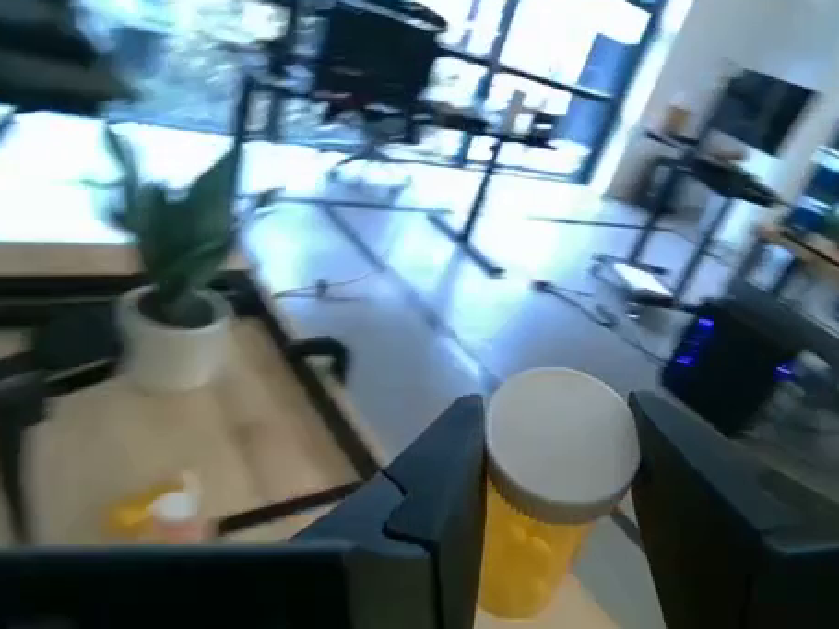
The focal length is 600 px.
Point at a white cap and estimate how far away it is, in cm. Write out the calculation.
Location: (559, 434)
Edge pixels: (562, 369), (562, 522)
Apparent size = 522 - 369 = 153 px
Real size ≈ 2.6 cm
Distance = focal length · real size / apparent size = 600 · 2.6 / 153 = 10.2 cm
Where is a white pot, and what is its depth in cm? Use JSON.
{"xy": [174, 355], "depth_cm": 58.5}
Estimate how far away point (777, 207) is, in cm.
333.7
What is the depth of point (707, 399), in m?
2.86
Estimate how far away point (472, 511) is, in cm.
8.3
